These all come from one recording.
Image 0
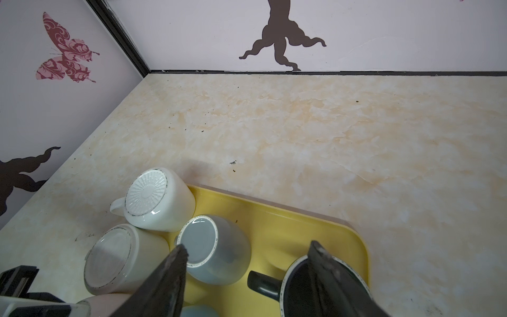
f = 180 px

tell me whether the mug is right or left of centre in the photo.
left

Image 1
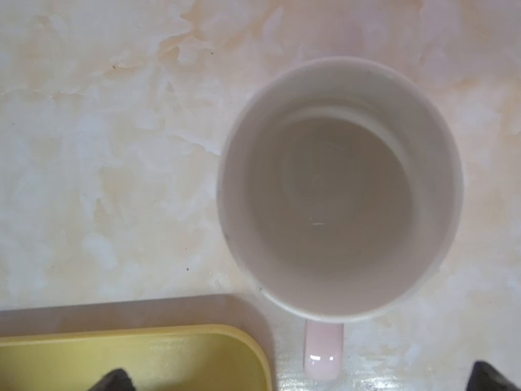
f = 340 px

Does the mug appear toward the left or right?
right

